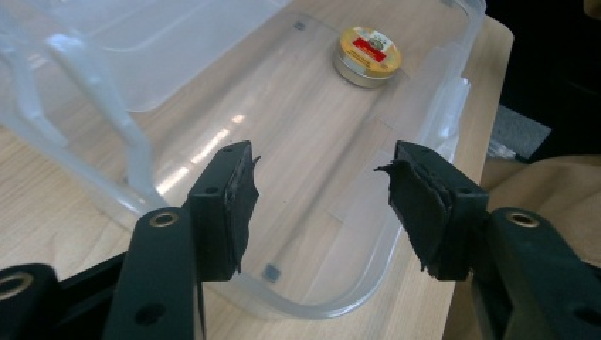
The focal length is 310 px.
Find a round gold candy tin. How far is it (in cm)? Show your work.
Pixel: (366, 53)
Edge pixels: (339, 44), (394, 71)
Span in pixels = √((394 - 339)² + (71 - 44)²) = 61 px
True span ≈ 6.2 cm
Depth = focal length · true span / span in pixels = 310 · 6.2 / 61 = 31.5 cm
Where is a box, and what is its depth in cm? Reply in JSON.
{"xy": [145, 81], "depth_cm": 26.8}
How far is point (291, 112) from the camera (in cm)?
28.9
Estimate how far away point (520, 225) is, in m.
0.068
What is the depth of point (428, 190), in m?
0.086
